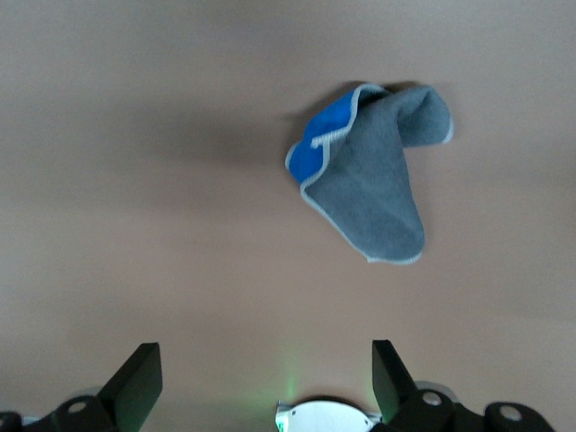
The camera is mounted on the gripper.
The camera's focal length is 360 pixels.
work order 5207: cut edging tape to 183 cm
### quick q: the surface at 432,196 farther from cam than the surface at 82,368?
No.

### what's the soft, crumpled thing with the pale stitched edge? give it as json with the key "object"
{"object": "cloth"}

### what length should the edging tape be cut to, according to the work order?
the edging tape should be cut to 183 cm.

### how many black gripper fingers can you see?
two fingers

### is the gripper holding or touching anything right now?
no, nothing

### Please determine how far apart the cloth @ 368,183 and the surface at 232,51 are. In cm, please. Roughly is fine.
16

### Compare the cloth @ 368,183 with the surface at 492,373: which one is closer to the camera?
cloth @ 368,183

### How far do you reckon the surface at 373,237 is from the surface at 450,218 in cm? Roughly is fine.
8

